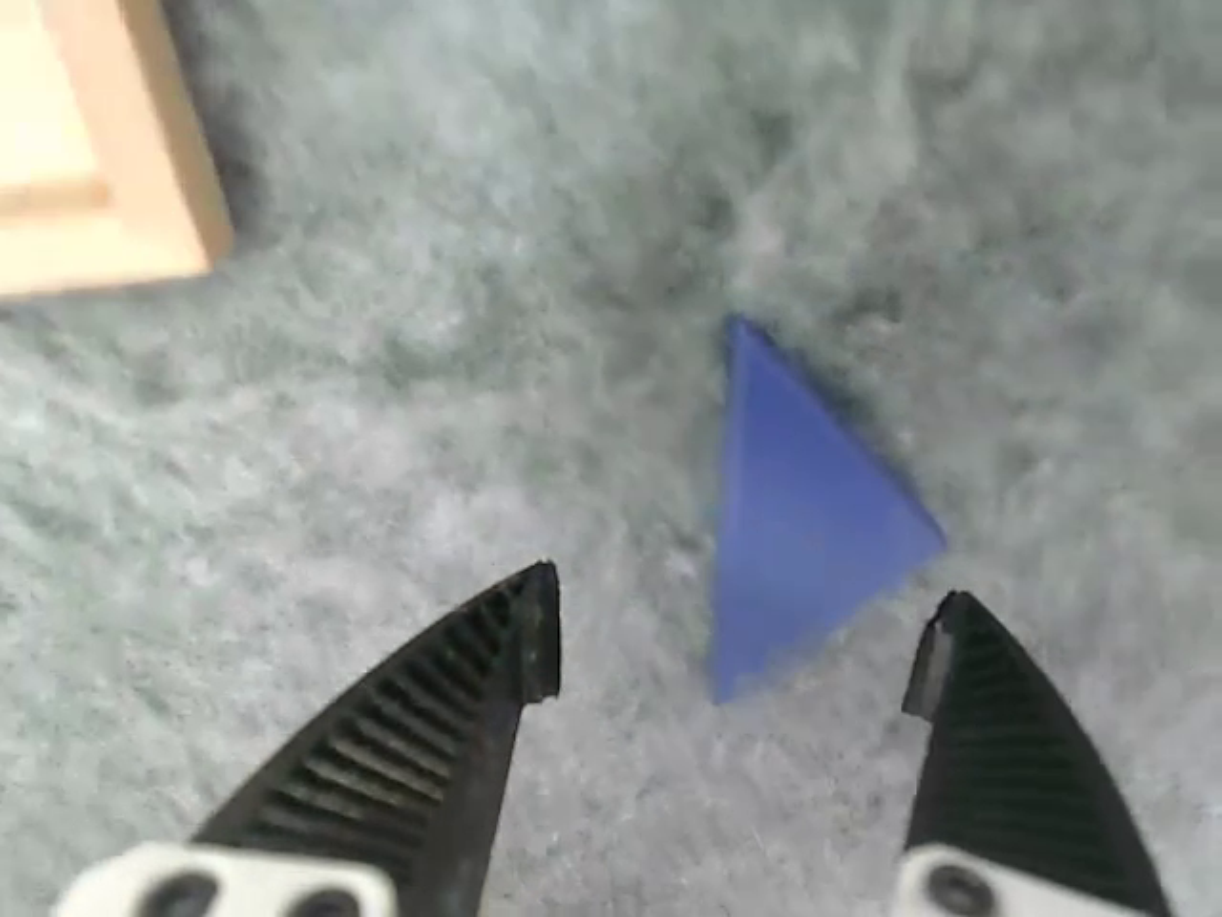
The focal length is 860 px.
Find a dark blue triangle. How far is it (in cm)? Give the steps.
Location: (802, 505)
Endpoints: (718, 508), (934, 521)
Span in pixels = √((934 − 718)² + (521 − 508)²) = 216 px
Real span ≈ 3.4 cm
Depth = focal length × real span / span in pixels = 860 × 3.4 / 216 = 13.5 cm
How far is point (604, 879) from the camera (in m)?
0.192
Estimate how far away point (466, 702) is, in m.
0.102
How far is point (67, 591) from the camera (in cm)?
16.0
